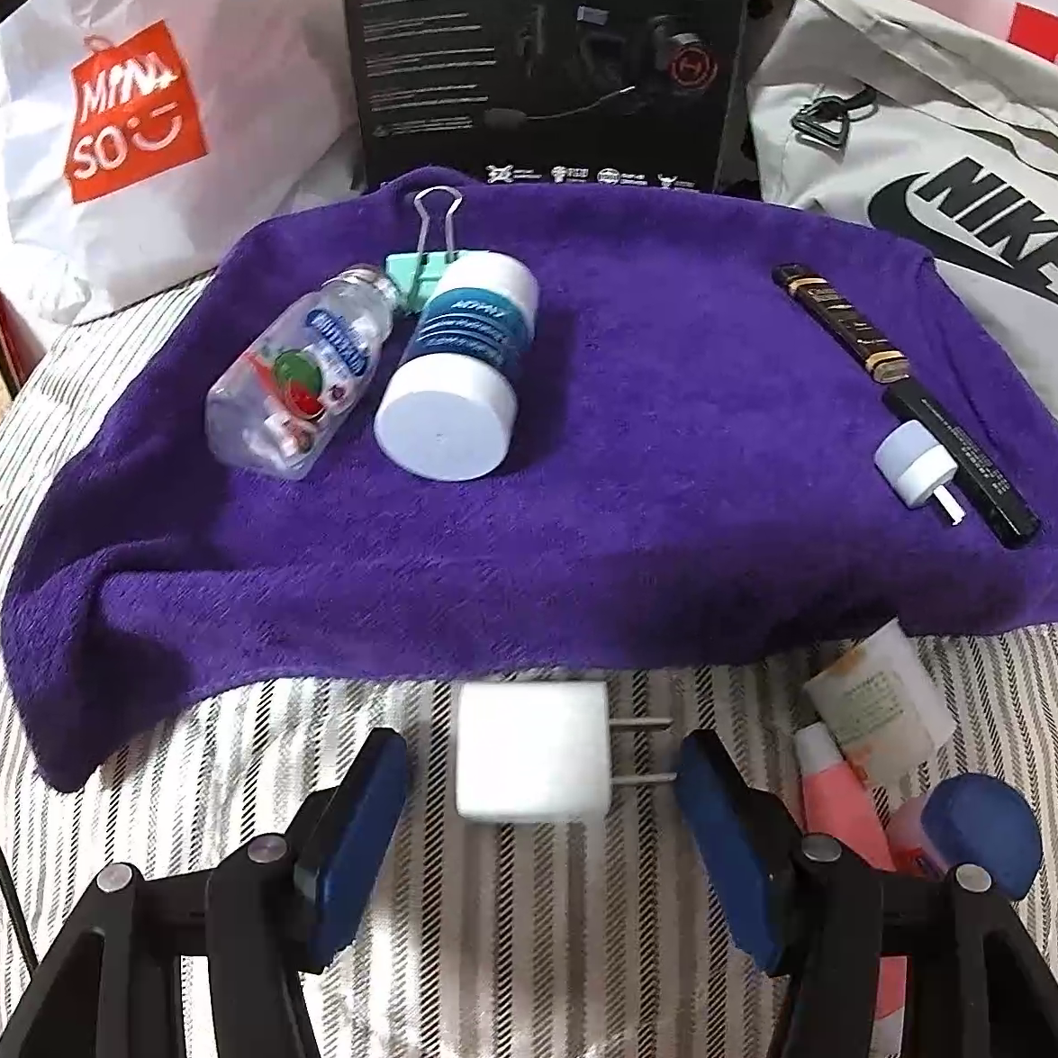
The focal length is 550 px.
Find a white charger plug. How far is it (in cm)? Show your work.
Pixel: (535, 753)
Edges: (563, 681), (565, 822)
Apparent span = √((565 - 563)² + (822 - 681)²) = 141 px
Real span ≈ 2.7 cm
Distance from the camera = focal length · real span / apparent span = 550 · 2.7 / 141 = 10.5 cm
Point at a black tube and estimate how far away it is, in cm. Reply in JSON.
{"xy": [967, 460], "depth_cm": 15.3}
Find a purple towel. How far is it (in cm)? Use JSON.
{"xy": [643, 532], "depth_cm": 14.7}
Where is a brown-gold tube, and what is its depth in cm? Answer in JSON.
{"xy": [841, 325], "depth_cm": 19.0}
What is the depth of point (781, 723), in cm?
12.6
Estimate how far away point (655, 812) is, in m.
0.12
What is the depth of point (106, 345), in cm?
21.7
